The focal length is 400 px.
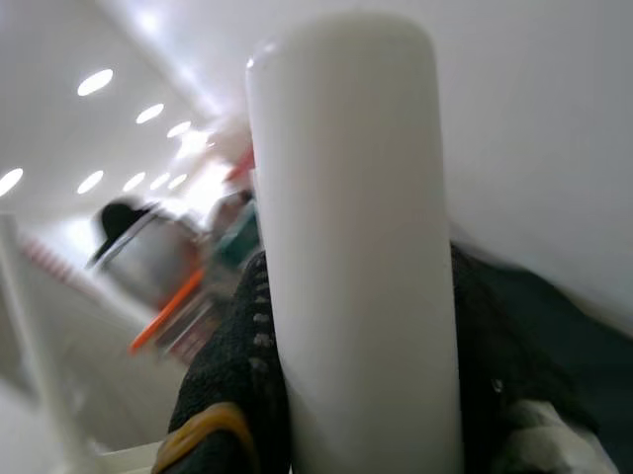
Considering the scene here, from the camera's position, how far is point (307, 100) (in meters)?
0.06

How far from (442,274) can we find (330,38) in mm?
40

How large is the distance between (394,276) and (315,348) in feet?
0.05

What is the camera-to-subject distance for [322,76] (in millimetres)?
60

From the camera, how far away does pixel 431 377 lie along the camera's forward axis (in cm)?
5.7

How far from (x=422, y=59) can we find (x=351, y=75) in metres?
0.01

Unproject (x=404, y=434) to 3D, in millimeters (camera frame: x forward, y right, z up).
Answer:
(56, 12, -29)

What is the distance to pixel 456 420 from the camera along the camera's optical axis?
0.198 ft

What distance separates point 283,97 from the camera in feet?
0.20

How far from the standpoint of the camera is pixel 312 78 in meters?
0.06

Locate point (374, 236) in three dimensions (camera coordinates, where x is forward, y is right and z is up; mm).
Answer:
(55, 8, -1)

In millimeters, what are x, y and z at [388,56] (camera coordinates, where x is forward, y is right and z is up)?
(62, 11, 27)

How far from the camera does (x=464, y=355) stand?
0.203 feet

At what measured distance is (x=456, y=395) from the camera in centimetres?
6.1

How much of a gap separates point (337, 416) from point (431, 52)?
6.0 centimetres

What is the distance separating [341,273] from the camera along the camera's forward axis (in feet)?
0.18
